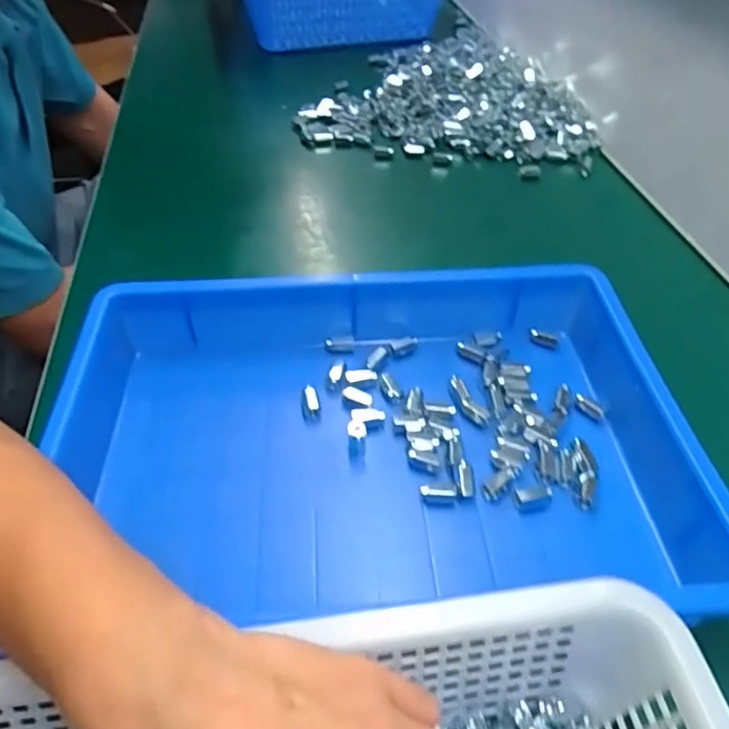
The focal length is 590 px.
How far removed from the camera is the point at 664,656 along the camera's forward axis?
0.248m

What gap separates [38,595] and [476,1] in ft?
3.234

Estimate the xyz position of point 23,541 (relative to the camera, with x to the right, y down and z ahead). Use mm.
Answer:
(-131, 67, 233)

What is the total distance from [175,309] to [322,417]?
0.435ft

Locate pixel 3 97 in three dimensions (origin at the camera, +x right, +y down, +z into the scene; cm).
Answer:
(-34.1, -25.2, 53.3)

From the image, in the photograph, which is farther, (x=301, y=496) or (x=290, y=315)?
(x=290, y=315)

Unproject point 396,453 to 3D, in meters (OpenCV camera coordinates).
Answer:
(0.021, 0.058, 0.400)

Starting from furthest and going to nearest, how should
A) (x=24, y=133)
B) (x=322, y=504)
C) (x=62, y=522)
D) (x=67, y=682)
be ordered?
1. (x=24, y=133)
2. (x=322, y=504)
3. (x=62, y=522)
4. (x=67, y=682)

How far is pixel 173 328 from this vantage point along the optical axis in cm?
43.6

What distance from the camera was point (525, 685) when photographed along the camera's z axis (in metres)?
0.286

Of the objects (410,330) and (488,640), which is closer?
(488,640)

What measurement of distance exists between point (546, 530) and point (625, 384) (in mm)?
123

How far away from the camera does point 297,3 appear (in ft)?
2.789

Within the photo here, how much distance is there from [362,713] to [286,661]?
0.102ft

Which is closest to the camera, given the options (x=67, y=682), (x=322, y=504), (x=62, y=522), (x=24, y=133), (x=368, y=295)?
(x=67, y=682)

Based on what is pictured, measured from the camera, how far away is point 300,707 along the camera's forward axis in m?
0.212

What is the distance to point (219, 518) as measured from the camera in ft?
1.246

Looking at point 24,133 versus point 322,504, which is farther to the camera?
point 24,133

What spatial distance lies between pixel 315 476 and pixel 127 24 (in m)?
1.915

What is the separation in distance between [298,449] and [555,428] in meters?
0.175

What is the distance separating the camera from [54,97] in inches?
28.95

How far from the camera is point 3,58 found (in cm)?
53.6

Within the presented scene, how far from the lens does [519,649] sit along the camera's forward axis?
0.268m
